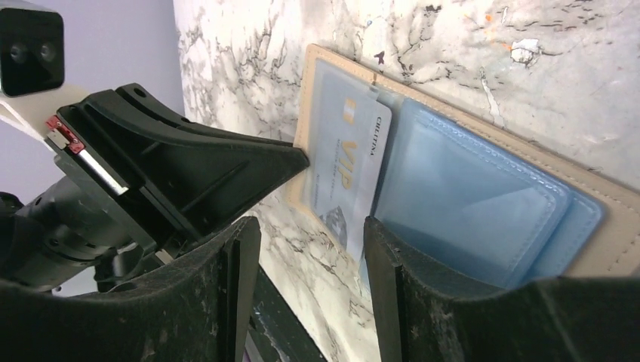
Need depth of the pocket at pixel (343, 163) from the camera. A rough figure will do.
Roughly 174 mm.
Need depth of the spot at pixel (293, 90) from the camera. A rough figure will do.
Roughly 217 mm.
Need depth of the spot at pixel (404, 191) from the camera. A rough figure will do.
Roughly 137 mm.
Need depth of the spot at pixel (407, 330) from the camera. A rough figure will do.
Roughly 72 mm.
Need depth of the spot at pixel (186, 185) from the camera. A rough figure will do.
Roughly 196 mm.
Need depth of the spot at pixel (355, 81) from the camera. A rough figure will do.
Roughly 153 mm.
